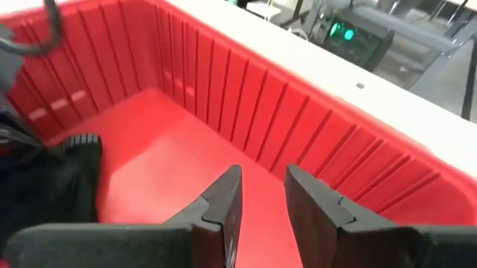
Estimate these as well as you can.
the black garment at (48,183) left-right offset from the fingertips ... left: 26.4 centimetres
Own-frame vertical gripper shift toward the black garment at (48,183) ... down
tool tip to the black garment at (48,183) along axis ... 17.8 centimetres
